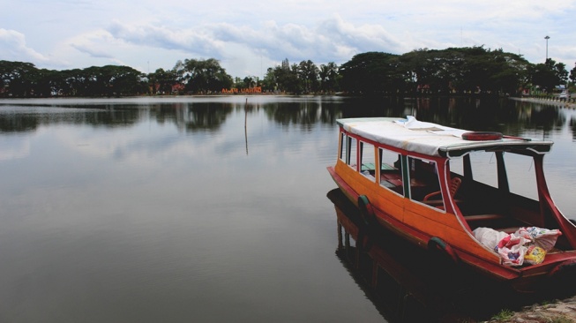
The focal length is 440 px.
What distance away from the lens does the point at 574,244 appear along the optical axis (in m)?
8.05

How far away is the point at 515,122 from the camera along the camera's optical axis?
37.9 m

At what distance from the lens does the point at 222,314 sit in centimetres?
778

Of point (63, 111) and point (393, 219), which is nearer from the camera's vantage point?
point (393, 219)

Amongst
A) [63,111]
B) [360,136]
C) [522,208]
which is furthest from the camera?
[63,111]

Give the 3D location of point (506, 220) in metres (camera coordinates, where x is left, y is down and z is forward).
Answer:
(-4.81, 1.29, 9.71)

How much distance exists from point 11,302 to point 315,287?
18.6 feet

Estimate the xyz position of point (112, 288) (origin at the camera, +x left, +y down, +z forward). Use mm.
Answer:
(3447, 2485, 8680)

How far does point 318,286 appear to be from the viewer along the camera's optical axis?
347 inches

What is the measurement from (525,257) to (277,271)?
4.73m

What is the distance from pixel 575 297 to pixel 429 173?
595 centimetres

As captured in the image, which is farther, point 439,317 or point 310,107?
point 310,107

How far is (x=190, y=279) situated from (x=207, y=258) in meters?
1.06

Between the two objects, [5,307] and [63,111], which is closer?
[5,307]

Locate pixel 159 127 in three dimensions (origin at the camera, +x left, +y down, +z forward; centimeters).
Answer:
(1065, -281, 3656)

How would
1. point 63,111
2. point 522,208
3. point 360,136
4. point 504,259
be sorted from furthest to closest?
1. point 63,111
2. point 360,136
3. point 522,208
4. point 504,259

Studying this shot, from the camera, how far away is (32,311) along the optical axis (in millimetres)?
7852

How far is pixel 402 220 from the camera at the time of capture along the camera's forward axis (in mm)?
9820

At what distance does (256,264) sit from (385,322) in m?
3.25

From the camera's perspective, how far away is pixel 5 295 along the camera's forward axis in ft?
27.4

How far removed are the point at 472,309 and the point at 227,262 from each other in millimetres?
5056

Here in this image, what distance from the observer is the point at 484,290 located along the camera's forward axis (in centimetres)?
841

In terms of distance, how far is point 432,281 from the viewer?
898cm
